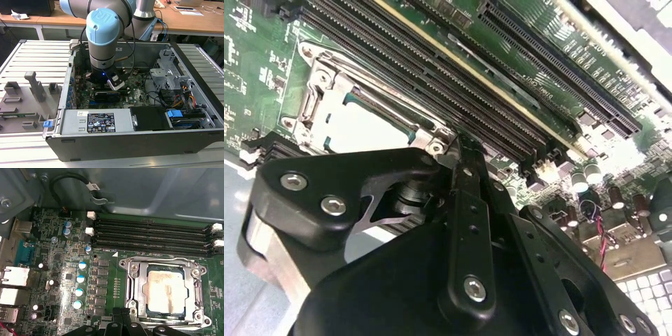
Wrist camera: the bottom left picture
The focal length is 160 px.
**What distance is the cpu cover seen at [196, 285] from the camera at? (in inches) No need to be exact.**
7 in or so.

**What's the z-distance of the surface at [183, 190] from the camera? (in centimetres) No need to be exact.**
It's 15 cm away.

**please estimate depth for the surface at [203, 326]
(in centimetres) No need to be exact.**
The surface at [203, 326] sits about 16 cm away.

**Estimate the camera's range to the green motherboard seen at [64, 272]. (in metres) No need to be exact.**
0.17 m or so.

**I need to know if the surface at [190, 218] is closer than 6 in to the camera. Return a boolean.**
false

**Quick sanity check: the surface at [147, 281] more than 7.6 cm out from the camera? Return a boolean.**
true

